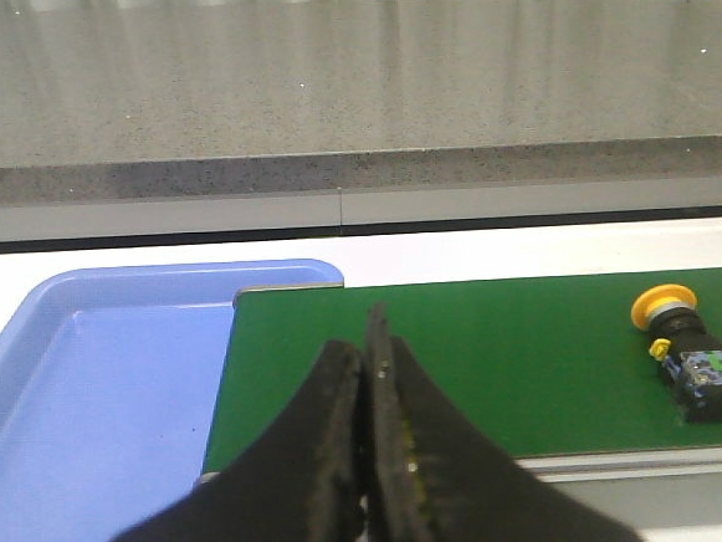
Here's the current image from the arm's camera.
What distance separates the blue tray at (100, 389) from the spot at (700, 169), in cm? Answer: about 57.1 cm
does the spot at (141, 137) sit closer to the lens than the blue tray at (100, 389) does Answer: no
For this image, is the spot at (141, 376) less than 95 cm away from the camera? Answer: yes
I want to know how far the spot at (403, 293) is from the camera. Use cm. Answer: about 43.5 cm
